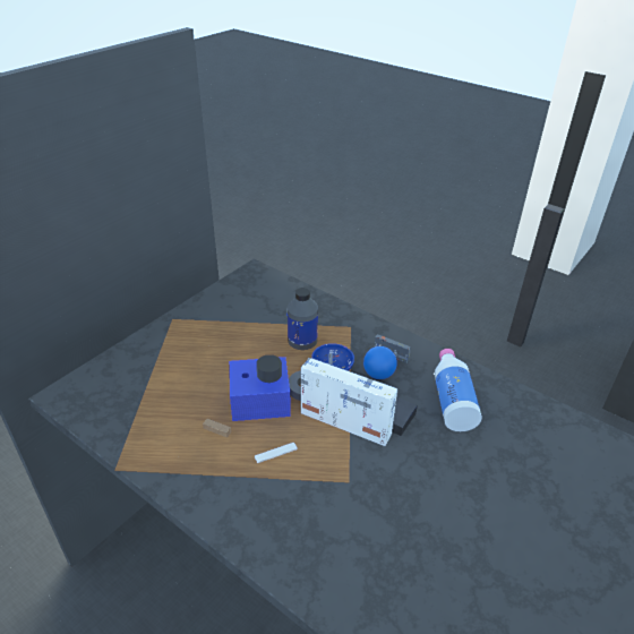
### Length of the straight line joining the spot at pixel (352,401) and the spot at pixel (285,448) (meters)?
0.148 metres

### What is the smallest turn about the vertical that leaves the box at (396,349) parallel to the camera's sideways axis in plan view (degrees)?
31°

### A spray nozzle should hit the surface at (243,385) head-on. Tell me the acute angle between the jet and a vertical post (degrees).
0°

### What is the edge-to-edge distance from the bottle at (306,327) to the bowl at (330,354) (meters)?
0.031 metres

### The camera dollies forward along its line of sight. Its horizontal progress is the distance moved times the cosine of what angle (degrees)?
38°

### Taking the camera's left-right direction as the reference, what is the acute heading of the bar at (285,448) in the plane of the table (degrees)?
25°

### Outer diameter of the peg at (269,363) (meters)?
0.047 metres

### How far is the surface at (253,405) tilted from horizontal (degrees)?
90°

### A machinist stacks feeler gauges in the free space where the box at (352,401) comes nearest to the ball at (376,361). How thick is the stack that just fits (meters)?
0.105 metres

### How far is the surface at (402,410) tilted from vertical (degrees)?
90°

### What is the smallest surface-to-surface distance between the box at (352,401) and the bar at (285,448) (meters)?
0.070 metres

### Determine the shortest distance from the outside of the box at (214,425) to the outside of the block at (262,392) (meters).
0.024 metres

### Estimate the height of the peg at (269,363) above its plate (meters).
0.028 metres

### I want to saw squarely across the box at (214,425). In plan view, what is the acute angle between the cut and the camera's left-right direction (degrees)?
66°

